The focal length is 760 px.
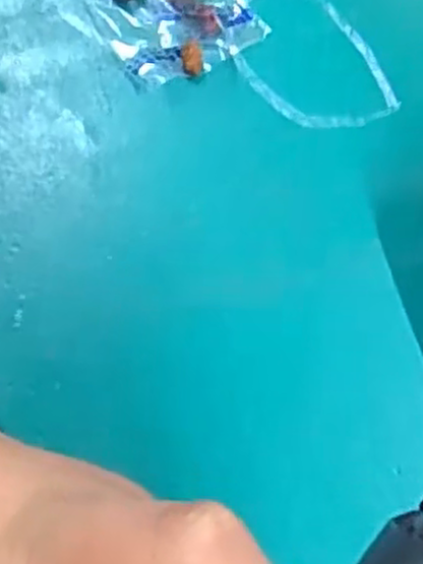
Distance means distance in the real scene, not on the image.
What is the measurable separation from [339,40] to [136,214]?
104 mm

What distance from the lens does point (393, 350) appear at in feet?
0.819

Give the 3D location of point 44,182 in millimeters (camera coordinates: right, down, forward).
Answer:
(-59, -35, 262)

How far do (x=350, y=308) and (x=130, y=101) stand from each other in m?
0.106

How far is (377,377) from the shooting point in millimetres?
249

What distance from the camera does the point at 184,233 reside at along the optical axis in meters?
0.262

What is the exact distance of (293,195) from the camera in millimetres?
266

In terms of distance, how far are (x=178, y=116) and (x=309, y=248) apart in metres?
0.067

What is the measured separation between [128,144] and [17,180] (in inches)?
1.64

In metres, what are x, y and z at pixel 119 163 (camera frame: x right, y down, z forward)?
(-0.033, -0.042, 0.266)

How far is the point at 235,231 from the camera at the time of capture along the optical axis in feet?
0.862

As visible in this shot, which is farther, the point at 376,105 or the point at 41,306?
the point at 376,105

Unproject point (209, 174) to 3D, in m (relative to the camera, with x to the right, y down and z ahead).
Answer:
(-0.001, -0.039, 0.269)

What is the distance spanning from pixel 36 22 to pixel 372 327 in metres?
0.164

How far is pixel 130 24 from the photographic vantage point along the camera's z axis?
28.0 cm

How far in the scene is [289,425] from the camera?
0.828ft

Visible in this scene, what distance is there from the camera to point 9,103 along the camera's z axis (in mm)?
268

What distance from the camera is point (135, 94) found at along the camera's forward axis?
274mm

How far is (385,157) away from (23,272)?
132 mm
